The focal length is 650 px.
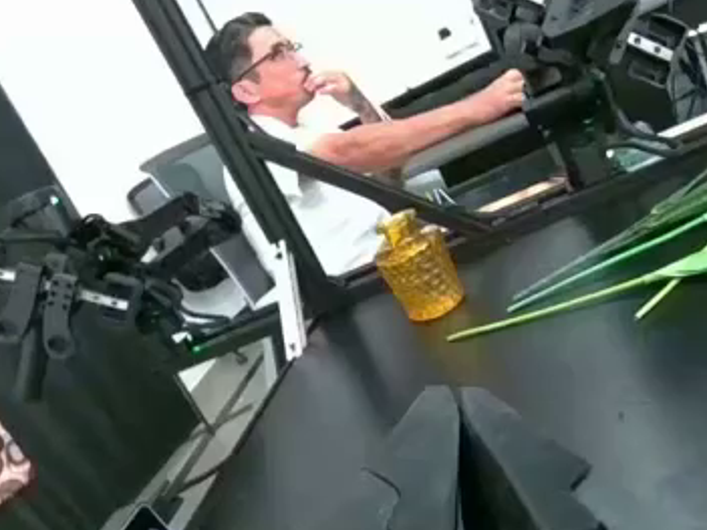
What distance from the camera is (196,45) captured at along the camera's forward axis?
2.481 ft

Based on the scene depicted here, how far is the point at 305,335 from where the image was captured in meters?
0.803

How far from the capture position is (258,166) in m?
0.802

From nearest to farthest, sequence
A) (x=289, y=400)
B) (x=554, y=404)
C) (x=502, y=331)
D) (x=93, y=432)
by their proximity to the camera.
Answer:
(x=554, y=404), (x=502, y=331), (x=289, y=400), (x=93, y=432)

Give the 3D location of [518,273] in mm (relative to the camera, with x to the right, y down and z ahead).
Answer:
(169, 8, 654)

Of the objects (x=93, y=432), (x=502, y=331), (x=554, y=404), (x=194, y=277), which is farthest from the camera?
(x=93, y=432)

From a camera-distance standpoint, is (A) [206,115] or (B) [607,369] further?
(A) [206,115]

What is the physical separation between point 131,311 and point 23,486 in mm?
1977

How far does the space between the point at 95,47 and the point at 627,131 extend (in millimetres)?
2678

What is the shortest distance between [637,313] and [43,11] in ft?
9.555

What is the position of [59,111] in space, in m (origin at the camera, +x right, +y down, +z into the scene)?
(-1.160, -0.603, 2.715)

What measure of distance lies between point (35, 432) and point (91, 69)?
1.495m

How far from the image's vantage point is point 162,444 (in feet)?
9.797

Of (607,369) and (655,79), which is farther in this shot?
(655,79)

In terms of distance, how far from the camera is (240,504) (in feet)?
1.631

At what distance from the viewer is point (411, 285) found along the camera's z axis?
0.653 m

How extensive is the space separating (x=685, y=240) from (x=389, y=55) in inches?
96.28

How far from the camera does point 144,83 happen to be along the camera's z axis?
9.979 feet

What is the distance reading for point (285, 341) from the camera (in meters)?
0.777

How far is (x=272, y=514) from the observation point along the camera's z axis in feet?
1.513

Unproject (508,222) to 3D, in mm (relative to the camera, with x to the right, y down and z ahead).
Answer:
(183, -49, 759)

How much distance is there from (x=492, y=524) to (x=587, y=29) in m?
0.508

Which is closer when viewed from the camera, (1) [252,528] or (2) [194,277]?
(1) [252,528]
